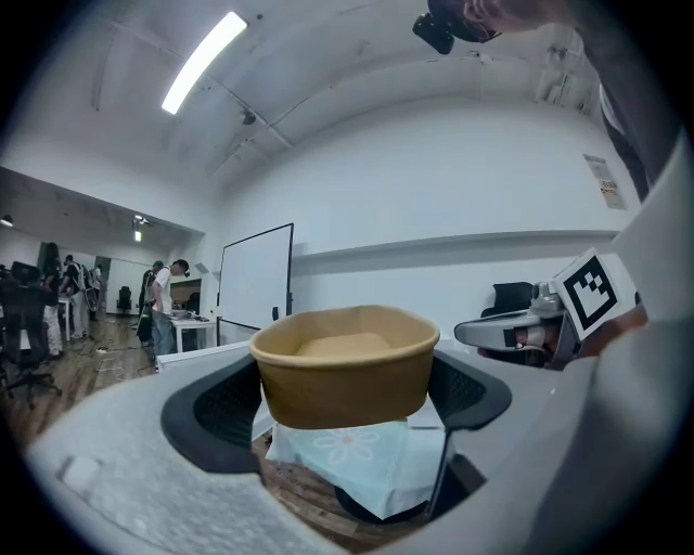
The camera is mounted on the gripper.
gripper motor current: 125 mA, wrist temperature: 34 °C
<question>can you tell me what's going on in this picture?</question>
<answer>a gripper with dark jaws is holding a tan paper bowl in a white-walled room, with some people standing in the background.</answer>
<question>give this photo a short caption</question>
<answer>gripper holding a paper bowl</answer>
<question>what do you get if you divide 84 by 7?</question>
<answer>84 divided by 7 is 12.</answer>
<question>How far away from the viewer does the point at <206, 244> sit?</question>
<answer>Approximately 227.0cm.</answer>
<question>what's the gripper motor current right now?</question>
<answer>the gripper motor current is 125 mA.</answer>
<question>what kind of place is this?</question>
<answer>an indoor office or lab space</answer>
